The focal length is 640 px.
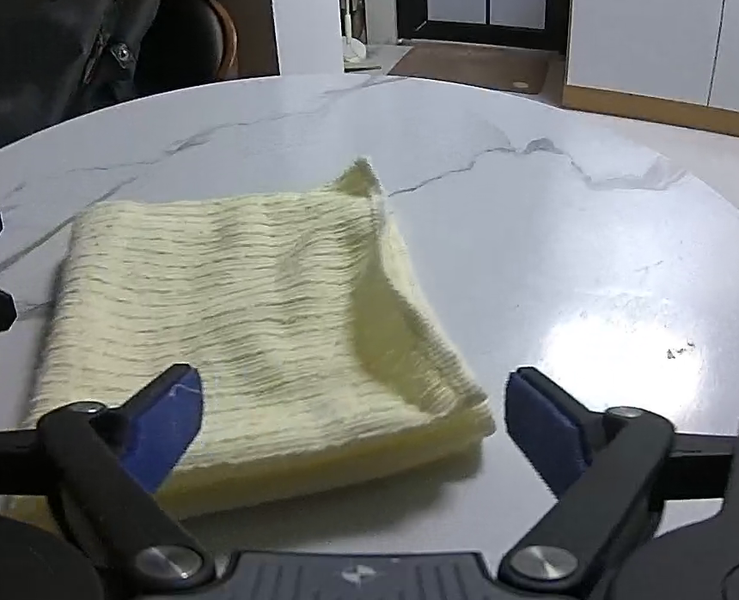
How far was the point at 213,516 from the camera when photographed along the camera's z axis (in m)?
0.20

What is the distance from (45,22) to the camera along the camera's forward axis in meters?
0.67

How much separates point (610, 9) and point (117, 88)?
1.61 m

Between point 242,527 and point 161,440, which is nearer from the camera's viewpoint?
point 161,440

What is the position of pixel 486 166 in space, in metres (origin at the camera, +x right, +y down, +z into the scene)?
(0.069, -0.078, 0.366)

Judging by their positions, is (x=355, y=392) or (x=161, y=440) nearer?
(x=161, y=440)

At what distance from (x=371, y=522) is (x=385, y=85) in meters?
0.36

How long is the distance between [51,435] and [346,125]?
0.36 m

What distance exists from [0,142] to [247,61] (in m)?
0.38

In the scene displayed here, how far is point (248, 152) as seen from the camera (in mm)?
394

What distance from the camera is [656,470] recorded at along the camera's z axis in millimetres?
79

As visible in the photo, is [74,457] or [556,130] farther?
[556,130]

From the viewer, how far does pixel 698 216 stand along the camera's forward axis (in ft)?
1.03

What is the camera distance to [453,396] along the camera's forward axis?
198mm

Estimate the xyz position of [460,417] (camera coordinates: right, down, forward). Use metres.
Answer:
(0.029, 0.038, 0.199)

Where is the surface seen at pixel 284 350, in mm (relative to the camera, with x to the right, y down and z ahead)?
(-31, 19, 235)

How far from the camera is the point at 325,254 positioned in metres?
0.28

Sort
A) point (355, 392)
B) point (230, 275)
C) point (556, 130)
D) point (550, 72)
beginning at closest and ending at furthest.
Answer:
point (355, 392) < point (230, 275) < point (556, 130) < point (550, 72)

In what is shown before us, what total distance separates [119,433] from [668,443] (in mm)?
84

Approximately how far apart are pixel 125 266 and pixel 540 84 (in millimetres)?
2164

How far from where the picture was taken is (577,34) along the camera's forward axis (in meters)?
1.82

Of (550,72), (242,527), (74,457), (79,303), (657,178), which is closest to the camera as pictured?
(74,457)

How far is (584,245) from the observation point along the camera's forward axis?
30.0 centimetres
